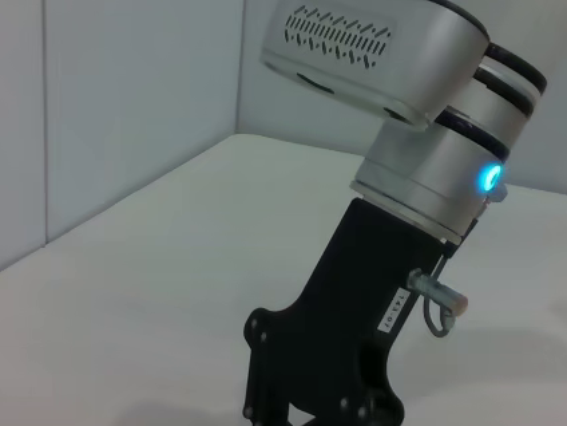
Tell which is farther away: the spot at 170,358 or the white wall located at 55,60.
The white wall located at 55,60
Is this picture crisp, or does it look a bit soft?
A bit soft
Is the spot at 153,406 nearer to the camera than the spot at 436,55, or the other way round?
The spot at 436,55
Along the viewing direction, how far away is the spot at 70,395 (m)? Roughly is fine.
Roughly 0.49 m
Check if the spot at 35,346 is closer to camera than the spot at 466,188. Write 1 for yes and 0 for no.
0
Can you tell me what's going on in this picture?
A silver and black robot arm with a glowing blue light stands out against a plain white surface and pale walls.
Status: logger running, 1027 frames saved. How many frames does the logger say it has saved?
The logger says it has saved 1027 frames.
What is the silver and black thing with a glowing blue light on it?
Part of a robot arm
